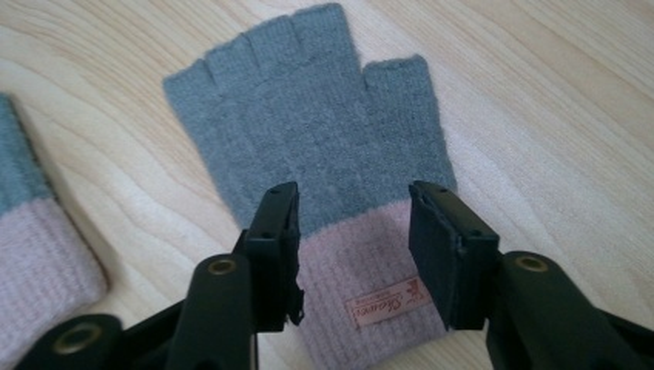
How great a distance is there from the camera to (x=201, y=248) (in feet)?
0.495

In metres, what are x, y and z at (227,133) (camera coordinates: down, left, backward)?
(-0.024, 0.044, -0.151)

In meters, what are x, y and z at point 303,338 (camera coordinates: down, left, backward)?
(0.061, 0.009, -0.133)

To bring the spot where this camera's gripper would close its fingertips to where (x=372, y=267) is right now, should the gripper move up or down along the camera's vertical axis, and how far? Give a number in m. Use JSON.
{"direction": "down", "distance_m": 0.023}

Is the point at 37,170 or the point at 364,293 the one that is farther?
the point at 37,170

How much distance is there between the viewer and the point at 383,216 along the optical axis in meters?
0.136

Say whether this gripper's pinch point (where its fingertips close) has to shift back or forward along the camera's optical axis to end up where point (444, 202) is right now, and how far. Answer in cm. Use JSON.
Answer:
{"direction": "back", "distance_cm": 2.8}

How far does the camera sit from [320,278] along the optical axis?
13.3 centimetres

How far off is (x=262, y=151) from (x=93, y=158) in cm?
8.5

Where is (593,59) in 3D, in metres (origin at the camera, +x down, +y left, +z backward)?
(-0.057, -0.120, -0.150)

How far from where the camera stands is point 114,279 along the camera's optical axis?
0.151 metres

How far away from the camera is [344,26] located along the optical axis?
156 millimetres

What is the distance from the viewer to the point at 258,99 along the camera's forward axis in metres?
0.151

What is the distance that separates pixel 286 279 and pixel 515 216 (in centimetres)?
11.4

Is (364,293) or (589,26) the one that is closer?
(364,293)

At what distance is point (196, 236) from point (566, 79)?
0.182 meters

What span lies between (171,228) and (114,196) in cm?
3.3

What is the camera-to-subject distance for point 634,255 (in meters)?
0.139

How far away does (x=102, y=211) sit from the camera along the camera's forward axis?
0.512 ft

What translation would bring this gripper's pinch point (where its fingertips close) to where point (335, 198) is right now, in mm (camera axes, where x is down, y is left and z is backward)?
(-3, 5, -28)

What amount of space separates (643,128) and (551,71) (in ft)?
0.149

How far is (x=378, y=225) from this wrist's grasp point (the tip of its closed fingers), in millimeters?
27

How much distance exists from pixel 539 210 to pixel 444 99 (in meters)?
0.063

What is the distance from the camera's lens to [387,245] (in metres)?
0.132
